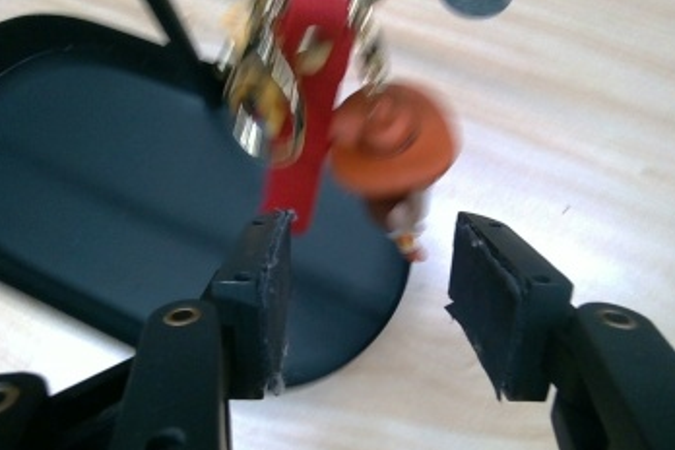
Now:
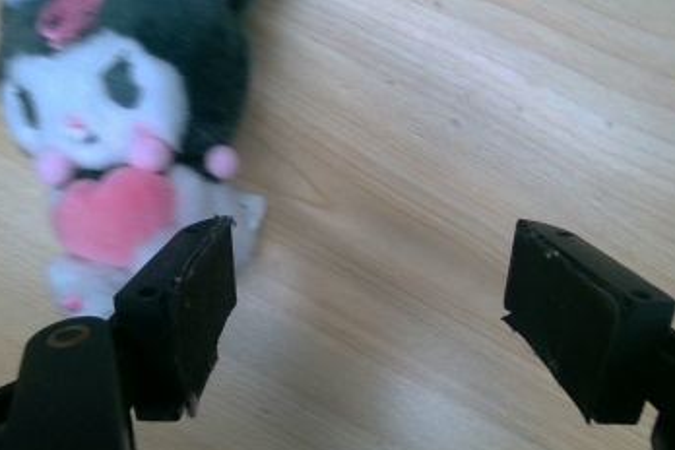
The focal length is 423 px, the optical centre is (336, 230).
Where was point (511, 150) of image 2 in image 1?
out of view
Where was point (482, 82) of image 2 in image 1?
out of view
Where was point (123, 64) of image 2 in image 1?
out of view
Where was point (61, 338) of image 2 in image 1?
on the gripper
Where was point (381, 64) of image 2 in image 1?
out of view
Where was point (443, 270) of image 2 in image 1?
out of view
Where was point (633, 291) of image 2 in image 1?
on the gripper
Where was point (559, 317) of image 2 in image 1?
on the gripper
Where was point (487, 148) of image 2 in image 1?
out of view
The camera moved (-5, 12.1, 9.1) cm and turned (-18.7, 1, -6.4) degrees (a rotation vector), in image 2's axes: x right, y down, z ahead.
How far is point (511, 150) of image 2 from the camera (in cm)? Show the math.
Match in image 1: out of view, so can't triangulate
Estimated depth ≈ 15.0 cm
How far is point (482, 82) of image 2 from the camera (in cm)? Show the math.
Match in image 1: out of view, so can't triangulate
Estimated depth ≈ 14.8 cm
